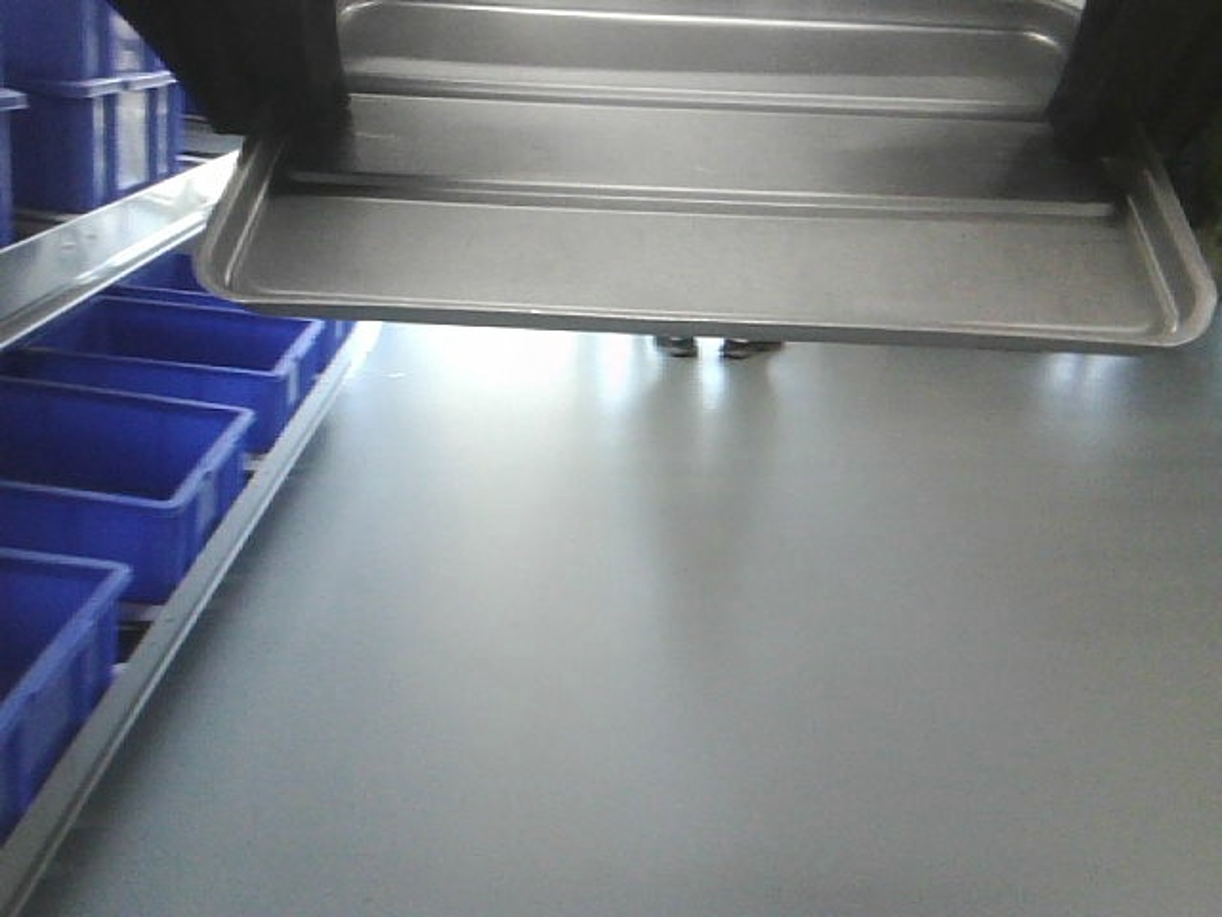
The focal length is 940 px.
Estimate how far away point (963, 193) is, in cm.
25.2
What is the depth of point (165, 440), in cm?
162.2
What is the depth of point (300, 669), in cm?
159.3
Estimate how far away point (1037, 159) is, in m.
0.259
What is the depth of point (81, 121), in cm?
110.6
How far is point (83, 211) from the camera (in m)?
1.152
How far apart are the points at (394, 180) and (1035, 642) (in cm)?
159.2
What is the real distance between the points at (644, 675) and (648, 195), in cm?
136.8
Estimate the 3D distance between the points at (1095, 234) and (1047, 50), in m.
0.086
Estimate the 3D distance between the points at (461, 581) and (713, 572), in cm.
49.5
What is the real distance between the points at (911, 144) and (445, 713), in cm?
134.5
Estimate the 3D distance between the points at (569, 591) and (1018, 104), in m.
1.593
